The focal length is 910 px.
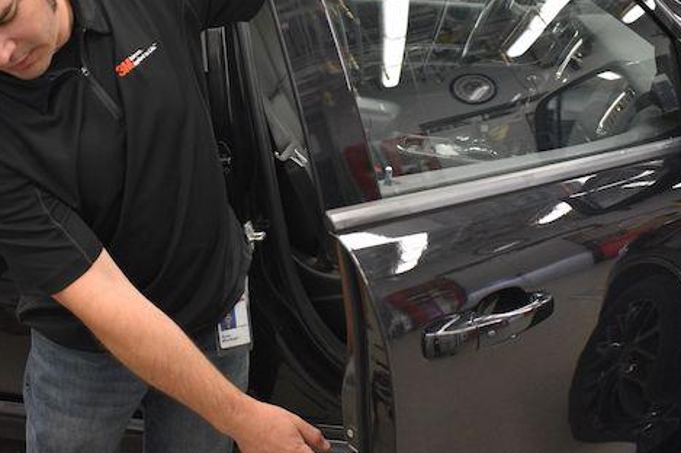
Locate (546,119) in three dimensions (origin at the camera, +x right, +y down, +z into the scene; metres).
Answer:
(0.32, -0.17, 1.46)

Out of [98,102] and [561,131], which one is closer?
[98,102]

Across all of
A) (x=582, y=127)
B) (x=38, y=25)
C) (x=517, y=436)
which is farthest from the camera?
(x=582, y=127)

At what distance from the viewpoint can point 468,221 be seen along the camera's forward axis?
1197mm

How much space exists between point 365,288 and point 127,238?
376 millimetres

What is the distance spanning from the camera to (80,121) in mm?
1144

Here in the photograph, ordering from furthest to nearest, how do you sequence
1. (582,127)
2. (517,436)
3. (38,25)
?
(582,127) → (517,436) → (38,25)

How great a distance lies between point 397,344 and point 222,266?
38cm

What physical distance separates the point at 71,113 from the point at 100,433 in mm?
524

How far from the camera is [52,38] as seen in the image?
1094 millimetres

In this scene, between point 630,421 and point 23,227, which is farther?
point 630,421

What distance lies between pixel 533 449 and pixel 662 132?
22.9 inches

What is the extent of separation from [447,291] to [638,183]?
45 centimetres

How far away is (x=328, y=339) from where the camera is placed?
1.73 metres

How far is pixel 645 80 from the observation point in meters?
1.54

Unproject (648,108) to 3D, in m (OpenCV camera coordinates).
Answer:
(0.51, -0.20, 1.54)

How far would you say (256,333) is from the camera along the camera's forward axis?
1.74 m

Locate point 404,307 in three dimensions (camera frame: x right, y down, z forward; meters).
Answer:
(0.07, 0.09, 1.09)

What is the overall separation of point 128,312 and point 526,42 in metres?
0.78

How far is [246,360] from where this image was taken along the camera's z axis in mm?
1523

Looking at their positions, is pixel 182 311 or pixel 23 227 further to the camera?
pixel 182 311

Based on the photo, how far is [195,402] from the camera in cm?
119

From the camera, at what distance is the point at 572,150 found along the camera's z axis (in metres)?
1.45
